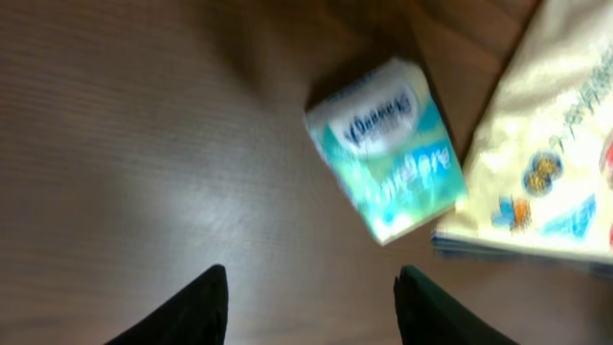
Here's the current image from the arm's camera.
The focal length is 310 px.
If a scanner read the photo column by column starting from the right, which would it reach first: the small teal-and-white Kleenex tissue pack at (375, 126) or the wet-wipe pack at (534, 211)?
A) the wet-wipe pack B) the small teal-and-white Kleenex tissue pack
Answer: A) the wet-wipe pack
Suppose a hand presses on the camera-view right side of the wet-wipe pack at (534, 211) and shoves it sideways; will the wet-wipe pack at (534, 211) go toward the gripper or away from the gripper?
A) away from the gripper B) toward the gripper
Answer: B) toward the gripper
